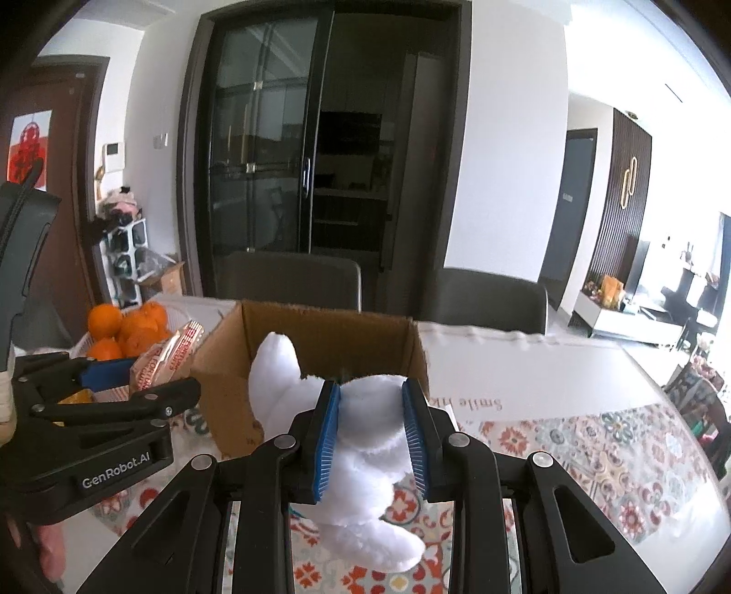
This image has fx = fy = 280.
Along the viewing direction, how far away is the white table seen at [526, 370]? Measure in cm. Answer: From where the picture was taken, the white table seen at [526, 370] is about 52 cm away.
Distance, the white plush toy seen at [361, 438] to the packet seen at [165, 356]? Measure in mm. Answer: From the white plush toy seen at [361, 438] to the packet seen at [165, 356] it is 112 mm.
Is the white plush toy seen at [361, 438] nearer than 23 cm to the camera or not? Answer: yes
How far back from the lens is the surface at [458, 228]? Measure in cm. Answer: The surface at [458, 228] has a depth from the camera of 133 cm.
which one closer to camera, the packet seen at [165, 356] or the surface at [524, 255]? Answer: Of the packet seen at [165, 356] and the surface at [524, 255], the camera is closer to the packet seen at [165, 356].
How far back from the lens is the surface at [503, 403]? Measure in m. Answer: The camera is separated from the surface at [503, 403] by 0.43 m.
